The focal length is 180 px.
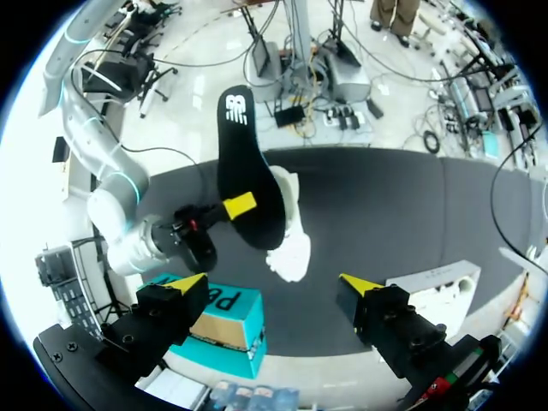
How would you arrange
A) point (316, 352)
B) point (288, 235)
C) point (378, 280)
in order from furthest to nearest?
point (316, 352)
point (378, 280)
point (288, 235)

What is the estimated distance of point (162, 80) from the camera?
141.4 cm

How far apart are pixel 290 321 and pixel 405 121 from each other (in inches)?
59.88

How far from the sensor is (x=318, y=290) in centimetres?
47.8

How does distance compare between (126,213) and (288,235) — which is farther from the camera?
(288,235)

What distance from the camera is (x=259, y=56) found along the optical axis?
0.784 m

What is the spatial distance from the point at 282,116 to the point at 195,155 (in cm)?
79.7

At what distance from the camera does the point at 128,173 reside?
0.287 m

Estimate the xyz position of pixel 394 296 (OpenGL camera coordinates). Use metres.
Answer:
(0.059, -0.043, -0.067)

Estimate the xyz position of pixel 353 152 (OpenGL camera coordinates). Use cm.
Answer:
(21.0, 15.3, -43.5)

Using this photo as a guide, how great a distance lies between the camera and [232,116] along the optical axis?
232 mm

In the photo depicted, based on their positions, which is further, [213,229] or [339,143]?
[339,143]

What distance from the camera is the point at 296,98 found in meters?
1.043

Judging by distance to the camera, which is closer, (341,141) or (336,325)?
(336,325)

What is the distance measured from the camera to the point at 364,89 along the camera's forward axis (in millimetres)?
824

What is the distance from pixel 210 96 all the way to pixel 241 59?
0.480 meters

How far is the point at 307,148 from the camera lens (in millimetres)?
459

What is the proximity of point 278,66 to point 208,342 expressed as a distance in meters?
1.490

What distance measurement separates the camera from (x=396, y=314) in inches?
2.18

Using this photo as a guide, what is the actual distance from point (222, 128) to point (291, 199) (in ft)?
0.707

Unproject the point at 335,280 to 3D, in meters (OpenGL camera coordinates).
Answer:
(0.172, -0.199, -0.466)

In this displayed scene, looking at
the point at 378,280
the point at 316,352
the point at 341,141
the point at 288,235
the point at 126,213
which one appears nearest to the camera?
the point at 126,213

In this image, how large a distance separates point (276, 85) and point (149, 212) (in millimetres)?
960
